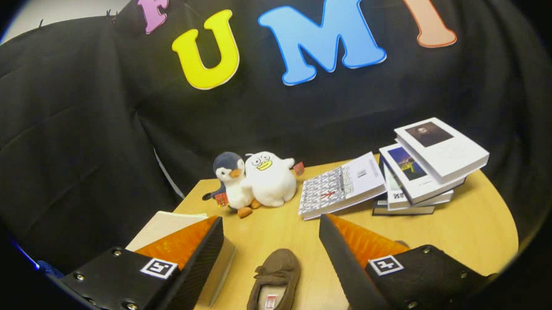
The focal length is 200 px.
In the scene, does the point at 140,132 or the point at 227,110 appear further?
the point at 140,132

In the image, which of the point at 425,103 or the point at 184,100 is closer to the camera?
the point at 425,103

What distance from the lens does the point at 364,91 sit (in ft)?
1.892

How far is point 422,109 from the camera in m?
0.539

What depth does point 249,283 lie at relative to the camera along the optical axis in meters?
0.390

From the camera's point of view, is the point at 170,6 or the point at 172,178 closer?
the point at 170,6

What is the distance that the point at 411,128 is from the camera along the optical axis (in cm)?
52.8

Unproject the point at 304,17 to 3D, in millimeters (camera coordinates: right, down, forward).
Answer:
(95, -496, 490)

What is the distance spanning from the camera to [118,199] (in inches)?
32.22

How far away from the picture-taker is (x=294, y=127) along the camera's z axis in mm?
731

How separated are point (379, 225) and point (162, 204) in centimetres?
117.3

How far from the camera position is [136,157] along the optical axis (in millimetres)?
968

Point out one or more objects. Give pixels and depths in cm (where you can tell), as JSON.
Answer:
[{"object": "light wooden table", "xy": [462, 236]}, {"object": "patterned book", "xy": [341, 187], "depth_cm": 52.6}, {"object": "penguin", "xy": [232, 181], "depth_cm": 61.5}, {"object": "pale flat panel", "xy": [162, 226], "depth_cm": 46.0}, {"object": "white duck", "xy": [271, 177], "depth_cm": 60.6}, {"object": "small brown moccasin shoe", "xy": [273, 286], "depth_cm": 36.4}]

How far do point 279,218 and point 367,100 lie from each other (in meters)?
0.514

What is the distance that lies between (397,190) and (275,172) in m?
0.358

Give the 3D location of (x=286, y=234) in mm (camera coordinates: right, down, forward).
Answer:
(29, 255, 517)

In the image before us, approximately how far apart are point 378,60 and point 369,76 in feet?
0.232

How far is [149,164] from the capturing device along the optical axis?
41.31 inches
